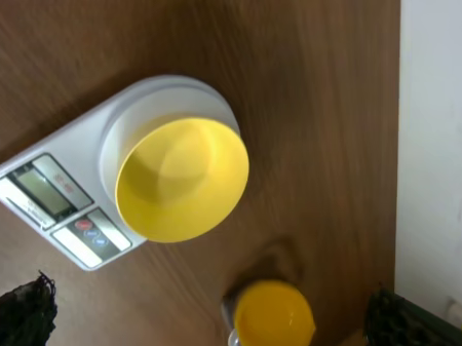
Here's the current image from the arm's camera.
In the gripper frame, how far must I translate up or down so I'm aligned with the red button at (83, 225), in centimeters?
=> You'd move 11 cm down.
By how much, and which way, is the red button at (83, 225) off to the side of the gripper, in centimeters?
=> Just about 13 cm to the left.
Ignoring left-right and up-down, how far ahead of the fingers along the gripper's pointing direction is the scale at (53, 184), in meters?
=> 0.20 m or so.
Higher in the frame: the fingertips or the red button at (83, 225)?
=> In the frame, the red button at (83, 225) appears higher than the fingertips.
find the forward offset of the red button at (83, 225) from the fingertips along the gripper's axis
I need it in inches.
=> Around 8 in forward.
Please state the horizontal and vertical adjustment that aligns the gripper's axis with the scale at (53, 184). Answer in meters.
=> It's 0.14 m to the left and 0.06 m down.
